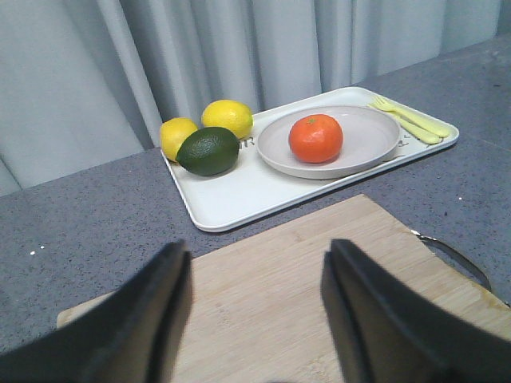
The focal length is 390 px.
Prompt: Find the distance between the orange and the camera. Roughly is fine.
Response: 19 inches.

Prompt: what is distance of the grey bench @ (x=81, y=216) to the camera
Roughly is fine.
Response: 20 inches.

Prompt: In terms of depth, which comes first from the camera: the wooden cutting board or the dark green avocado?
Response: It's the wooden cutting board.

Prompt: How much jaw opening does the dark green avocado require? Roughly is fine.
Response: Maybe 3 inches.

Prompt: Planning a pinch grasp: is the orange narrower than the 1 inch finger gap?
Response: No.

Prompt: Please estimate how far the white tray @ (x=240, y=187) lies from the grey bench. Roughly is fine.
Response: The distance is about 8 inches.

